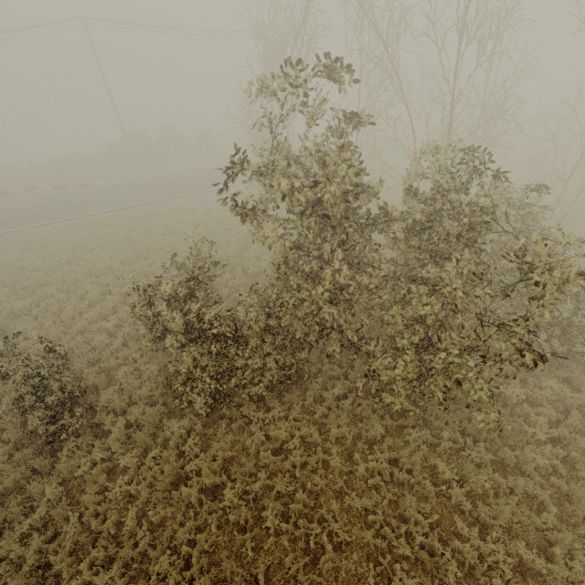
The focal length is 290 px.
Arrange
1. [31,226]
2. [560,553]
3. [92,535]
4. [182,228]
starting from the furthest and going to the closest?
[31,226], [182,228], [92,535], [560,553]

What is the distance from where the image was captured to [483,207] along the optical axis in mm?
5234

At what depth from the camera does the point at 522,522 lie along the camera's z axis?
6344 millimetres

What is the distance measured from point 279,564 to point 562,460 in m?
7.21

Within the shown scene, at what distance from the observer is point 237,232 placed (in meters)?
17.7

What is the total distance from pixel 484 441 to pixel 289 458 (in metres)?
5.15

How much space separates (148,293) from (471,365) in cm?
714

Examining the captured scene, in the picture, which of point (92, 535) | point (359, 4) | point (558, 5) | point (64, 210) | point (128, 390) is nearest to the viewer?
point (92, 535)

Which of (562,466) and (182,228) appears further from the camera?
(182,228)

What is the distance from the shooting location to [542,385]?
8.74 m

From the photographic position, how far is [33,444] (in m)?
8.19

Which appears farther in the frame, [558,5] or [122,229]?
[558,5]

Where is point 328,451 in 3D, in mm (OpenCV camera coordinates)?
(954, 4189, 7727)

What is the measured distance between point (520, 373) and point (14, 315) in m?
20.0

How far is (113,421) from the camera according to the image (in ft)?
28.9

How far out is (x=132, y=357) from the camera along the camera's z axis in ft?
35.1

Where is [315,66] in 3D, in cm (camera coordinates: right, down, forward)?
(47, -452, 585)

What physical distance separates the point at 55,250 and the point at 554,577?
23.6 meters

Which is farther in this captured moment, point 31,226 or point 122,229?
point 31,226

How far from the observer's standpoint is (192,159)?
32062mm

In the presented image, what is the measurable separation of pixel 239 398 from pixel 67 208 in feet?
74.6
